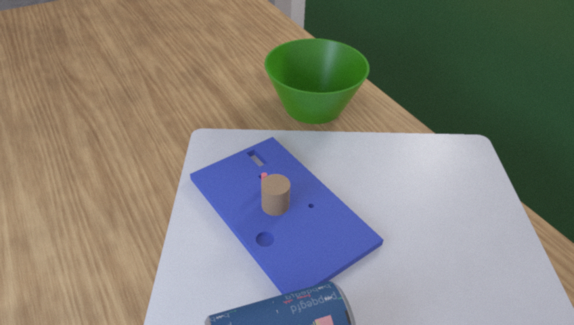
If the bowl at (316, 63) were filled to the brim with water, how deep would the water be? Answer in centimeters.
7.3
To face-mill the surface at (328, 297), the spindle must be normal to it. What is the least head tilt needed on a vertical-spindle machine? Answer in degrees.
9
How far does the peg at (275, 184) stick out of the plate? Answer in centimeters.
3.6
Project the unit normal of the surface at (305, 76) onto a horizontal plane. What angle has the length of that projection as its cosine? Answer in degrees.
23
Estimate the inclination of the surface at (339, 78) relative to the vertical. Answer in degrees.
23
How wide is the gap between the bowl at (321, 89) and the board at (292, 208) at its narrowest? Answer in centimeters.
5.3
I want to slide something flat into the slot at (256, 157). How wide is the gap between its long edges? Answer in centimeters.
1.3
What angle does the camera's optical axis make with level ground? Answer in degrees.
44
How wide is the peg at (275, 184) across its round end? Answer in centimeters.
3.3
